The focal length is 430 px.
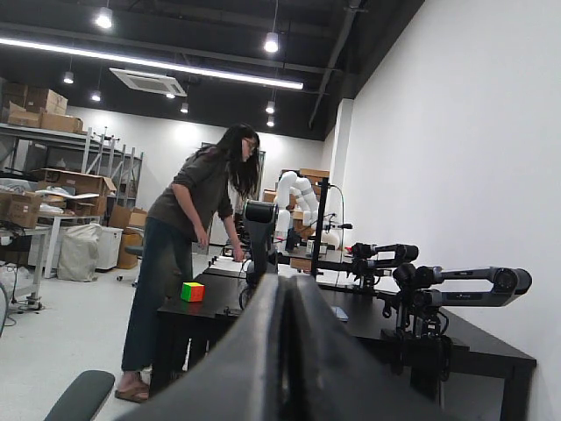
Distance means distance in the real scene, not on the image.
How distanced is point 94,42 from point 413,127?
4675mm

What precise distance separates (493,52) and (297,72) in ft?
14.696

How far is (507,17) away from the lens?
183.7 centimetres

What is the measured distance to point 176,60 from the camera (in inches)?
232.77

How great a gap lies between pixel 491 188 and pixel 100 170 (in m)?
5.969

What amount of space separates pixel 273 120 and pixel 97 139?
2.758 meters

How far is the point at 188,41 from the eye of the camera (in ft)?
17.775

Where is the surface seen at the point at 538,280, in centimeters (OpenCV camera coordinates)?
(81.4, 28.0, 138.2)

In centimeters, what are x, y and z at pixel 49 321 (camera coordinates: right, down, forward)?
(-176.0, 98.7, 332.2)

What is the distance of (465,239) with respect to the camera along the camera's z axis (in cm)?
193.8

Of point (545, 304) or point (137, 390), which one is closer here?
point (545, 304)

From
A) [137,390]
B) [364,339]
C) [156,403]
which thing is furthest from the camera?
[137,390]

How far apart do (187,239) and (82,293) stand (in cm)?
243.4

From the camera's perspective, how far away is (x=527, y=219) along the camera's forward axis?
1481 millimetres

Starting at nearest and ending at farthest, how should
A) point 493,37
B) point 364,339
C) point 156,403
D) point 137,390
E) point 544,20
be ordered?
point 156,403 < point 364,339 < point 544,20 < point 493,37 < point 137,390

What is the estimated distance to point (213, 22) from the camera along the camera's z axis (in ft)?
16.277

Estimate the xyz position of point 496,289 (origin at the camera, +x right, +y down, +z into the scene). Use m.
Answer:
(0.590, 0.269, 1.196)

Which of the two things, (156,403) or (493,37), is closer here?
(156,403)

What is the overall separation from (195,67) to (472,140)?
4.453 metres

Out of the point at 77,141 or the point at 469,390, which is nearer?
the point at 469,390

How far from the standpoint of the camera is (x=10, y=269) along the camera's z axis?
347.3 cm

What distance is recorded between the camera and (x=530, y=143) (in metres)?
1.533

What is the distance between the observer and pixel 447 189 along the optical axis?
220.2 centimetres
